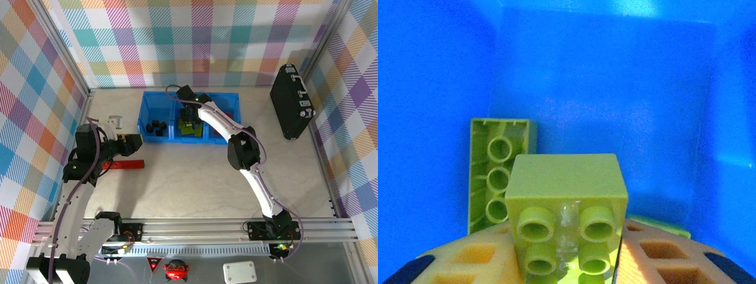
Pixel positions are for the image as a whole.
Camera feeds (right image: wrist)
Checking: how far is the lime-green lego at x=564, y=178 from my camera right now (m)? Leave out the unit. 0.065
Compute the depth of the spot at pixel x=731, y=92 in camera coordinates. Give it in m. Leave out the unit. 0.113
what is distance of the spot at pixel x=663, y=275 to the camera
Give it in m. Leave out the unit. 0.058
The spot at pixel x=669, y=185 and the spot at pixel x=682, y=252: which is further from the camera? spot at pixel x=669, y=185
